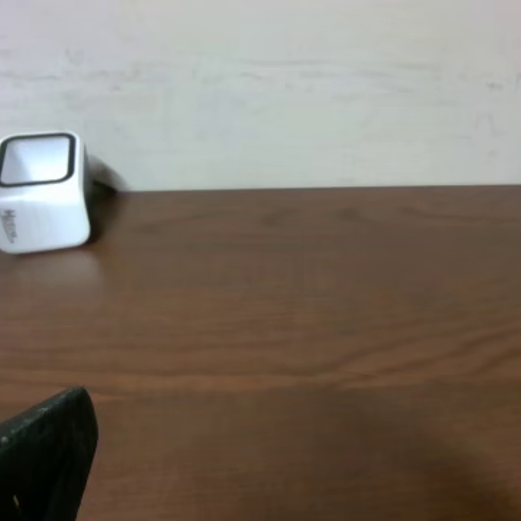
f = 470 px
Question: How far should the end effector advance along its axis to be level with the scanner? Reply in plain English.
Answer: 34.8 cm forward.

Question: How far should the hand move laterally to line up with the scanner? Reply in plain English.
Answer: 27.1 cm left, roughly.

